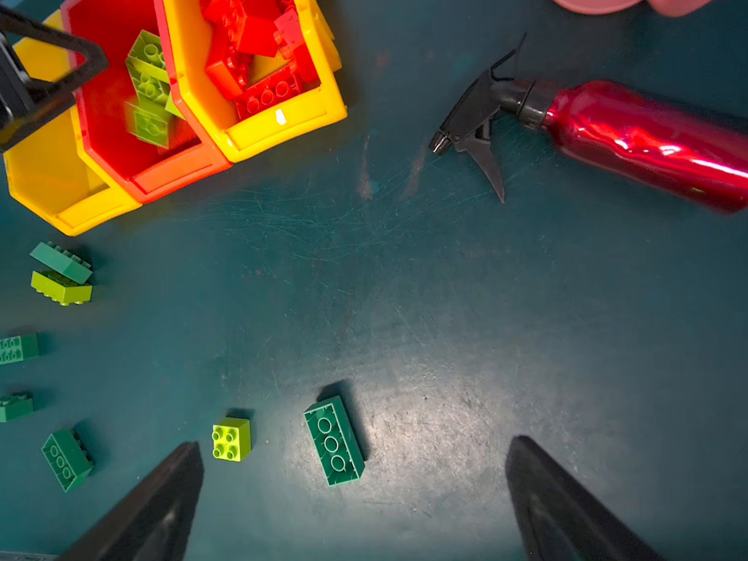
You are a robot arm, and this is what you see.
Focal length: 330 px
Prompt: For a vector drawn from the long dark green brick at column 332, row 447 to the blurred lime brick at column 147, row 124 in image coordinates, does its horizontal component point right or left?
Response: left

Prompt: Assuming identical actual sizes, which would cover more pixels: the blurred lime brick at column 147, row 124 or the red spray bottle at column 658, row 142?
Response: the red spray bottle

Prompt: Would the long dark green brick at column 332, row 447 need a longer hook than the red spray bottle at column 658, row 142 to pull it in to the camera?
Response: yes

Prompt: After a left-right flip of the image, is the red spray bottle at column 658, row 142 to the left or right of the long dark green brick at column 332, row 447?
Response: left

Prompt: Scanning the photo from top to bottom, do you reach the blurred lime brick at column 147, row 124 before the long dark green brick at column 332, row 447?
Response: yes

